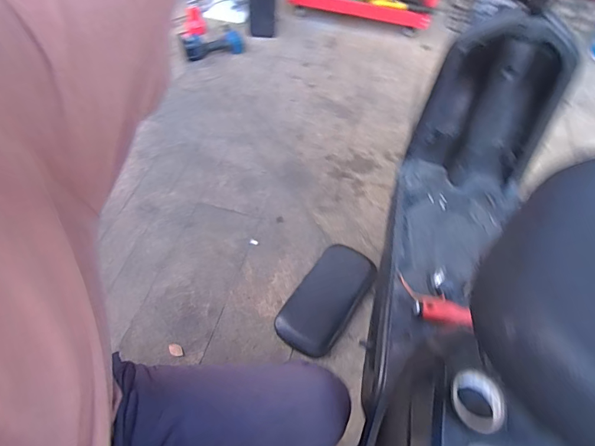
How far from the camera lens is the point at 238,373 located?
0.531 meters

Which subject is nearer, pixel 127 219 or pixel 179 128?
pixel 127 219

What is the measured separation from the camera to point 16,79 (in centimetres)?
19.4

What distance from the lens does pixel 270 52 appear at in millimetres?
1624

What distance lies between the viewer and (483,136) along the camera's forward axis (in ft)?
2.745

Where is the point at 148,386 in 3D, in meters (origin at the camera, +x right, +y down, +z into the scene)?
(-0.197, 0.217, 0.520)

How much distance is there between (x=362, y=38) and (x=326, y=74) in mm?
284

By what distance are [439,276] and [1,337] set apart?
650 millimetres

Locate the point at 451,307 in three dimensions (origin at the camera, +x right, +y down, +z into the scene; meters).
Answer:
(0.252, 0.139, 0.643)

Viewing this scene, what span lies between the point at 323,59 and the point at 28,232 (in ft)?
5.198

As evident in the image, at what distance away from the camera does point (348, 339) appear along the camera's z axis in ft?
3.142

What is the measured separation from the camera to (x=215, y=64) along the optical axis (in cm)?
154.7

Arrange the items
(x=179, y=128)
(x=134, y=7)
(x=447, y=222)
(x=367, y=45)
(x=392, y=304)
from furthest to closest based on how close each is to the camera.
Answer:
(x=367, y=45) > (x=179, y=128) > (x=447, y=222) > (x=392, y=304) > (x=134, y=7)

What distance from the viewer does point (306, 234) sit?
1142mm

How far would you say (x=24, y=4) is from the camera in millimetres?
194

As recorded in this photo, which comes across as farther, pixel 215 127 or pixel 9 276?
pixel 215 127

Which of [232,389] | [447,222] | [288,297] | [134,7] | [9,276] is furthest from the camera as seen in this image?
[288,297]

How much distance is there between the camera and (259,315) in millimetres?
990

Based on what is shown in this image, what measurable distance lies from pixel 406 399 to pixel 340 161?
37.23 inches

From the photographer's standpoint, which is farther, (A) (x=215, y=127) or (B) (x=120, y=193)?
(A) (x=215, y=127)

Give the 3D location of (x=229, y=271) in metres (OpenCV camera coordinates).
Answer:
(-0.184, 0.131, 1.058)

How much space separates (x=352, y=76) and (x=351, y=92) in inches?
3.82

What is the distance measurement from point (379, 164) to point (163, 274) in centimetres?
76.4
